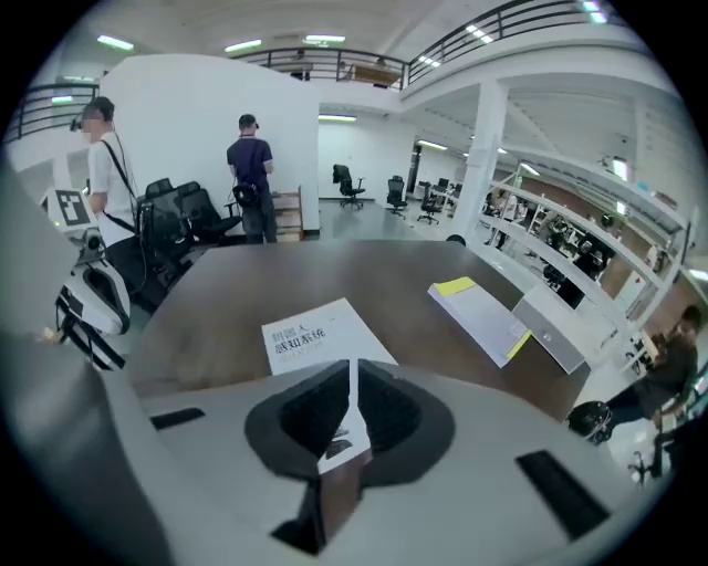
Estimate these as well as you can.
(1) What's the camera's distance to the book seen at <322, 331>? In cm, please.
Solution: about 32.0cm
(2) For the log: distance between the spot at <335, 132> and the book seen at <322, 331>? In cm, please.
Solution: about 481.0cm
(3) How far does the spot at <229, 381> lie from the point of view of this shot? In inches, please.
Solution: about 8.6in
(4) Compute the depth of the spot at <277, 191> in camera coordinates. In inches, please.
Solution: about 79.0in
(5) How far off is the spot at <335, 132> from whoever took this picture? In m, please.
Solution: about 3.361m
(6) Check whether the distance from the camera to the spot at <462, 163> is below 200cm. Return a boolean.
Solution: false
